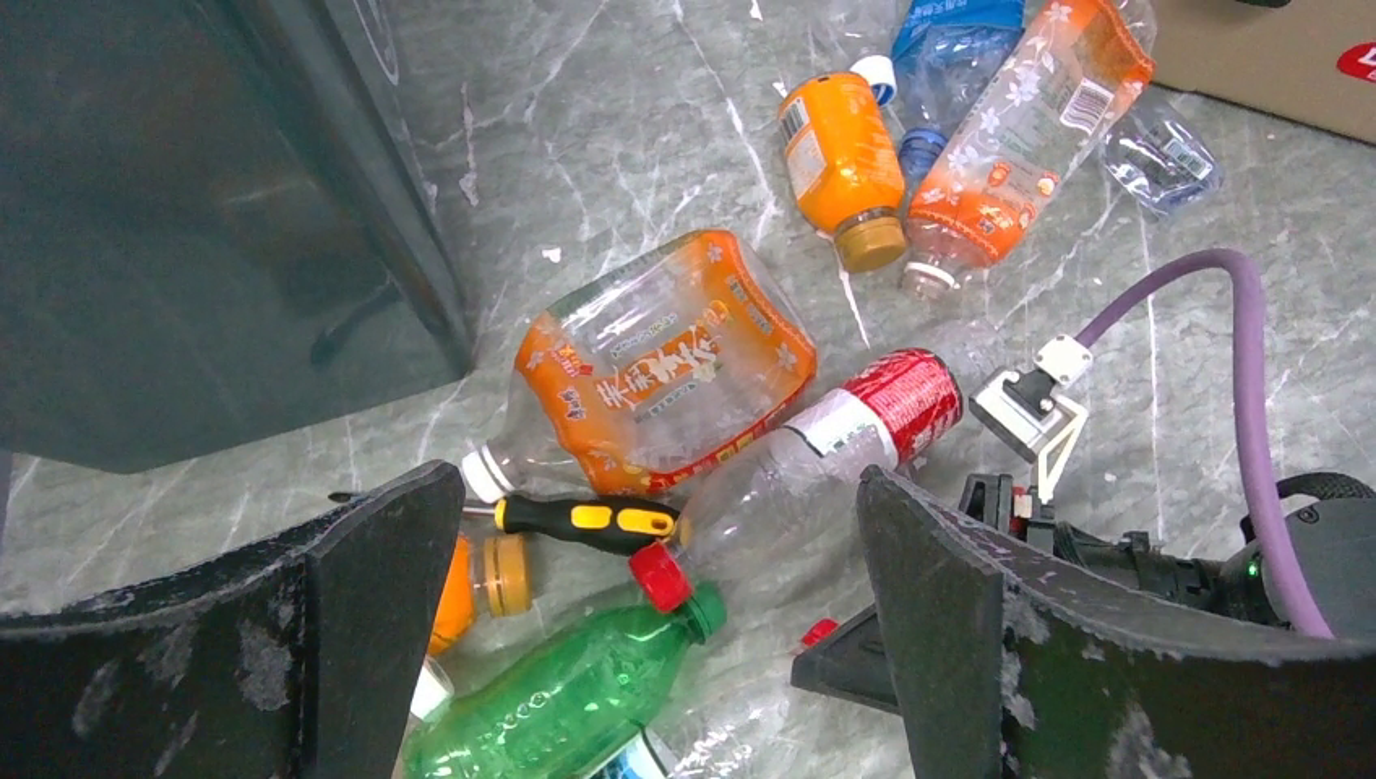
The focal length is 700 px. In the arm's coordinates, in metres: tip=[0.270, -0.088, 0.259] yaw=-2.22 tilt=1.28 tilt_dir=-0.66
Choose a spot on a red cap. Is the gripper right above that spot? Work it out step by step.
Red cap: pixel (666, 585)
Going straight down, the gripper lands at: (656, 589)
Offset right in the image ~ 0.005 m
Offset up in the image ~ 0.002 m
Image right, in the arm's axes = (cos(yaw), sin(yaw)) = (cos(-2.22), sin(-2.22)) = (-0.605, -0.797)
Image up, in the arm's axes = (-sin(yaw), cos(yaw)) = (0.797, -0.605)
Move = offset right * image right + offset up * image up = 0.005 * (-0.605, -0.797) + 0.002 * (0.797, -0.605) = (-0.001, -0.005) m
New position = tip + move = (0.270, -0.088) + (-0.001, -0.005) = (0.269, -0.093) m
Distance to move = sqrt((-0.001)**2 + (-0.005)**2) = 0.005 m
Lined up (within 0.02 m)? 0.005 < 0.02, so yes
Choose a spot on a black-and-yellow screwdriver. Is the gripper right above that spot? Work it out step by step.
Black-and-yellow screwdriver: pixel (614, 526)
Going straight down, the gripper lands at: (656, 589)
Offset right in the image ~ -0.023 m
Offset up in the image ~ 0.034 m
Image right, in the arm's axes = (cos(yaw), sin(yaw)) = (cos(-2.22), sin(-2.22)) = (-0.605, -0.797)
Image up, in the arm's axes = (-sin(yaw), cos(yaw)) = (0.797, -0.605)
Move = offset right * image right + offset up * image up = -0.023 * (-0.605, -0.797) + 0.034 * (0.797, -0.605) = (0.041, -0.002) m
New position = tip + move = (0.270, -0.088) + (0.041, -0.002) = (0.311, -0.090) m
Distance to move = sqrt(0.041**2 + (-0.002)**2) = 0.041 m
Lined up (within 0.02 m)? 0.041 >= 0.02, so no
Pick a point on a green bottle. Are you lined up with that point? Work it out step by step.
Green bottle: pixel (542, 726)
Going straight down, the gripper lands at: (656, 589)
Offset right in the image ~ -0.048 m
Offset up in the image ~ -0.059 m
Image right, in the arm's axes = (cos(yaw), sin(yaw)) = (cos(-2.22), sin(-2.22)) = (-0.605, -0.797)
Image up, in the arm's axes = (-sin(yaw), cos(yaw)) = (0.797, -0.605)
Move = offset right * image right + offset up * image up = -0.048 * (-0.605, -0.797) + (-0.059) * (0.797, -0.605) = (-0.018, 0.074) m
New position = tip + move = (0.270, -0.088) + (-0.018, 0.074) = (0.252, -0.014) m
Distance to move = sqrt((-0.018)**2 + 0.074**2) = 0.076 m
Lined up (within 0.02 m)? 0.076 >= 0.02, so no
